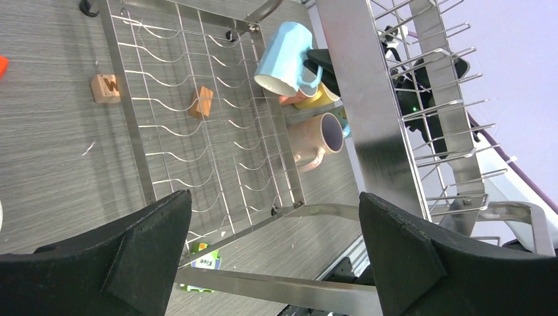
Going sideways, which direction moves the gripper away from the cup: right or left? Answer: left
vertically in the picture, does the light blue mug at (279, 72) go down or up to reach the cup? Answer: down
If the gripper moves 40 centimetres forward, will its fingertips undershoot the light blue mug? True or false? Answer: false
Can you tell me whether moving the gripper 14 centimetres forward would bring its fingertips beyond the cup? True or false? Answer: false
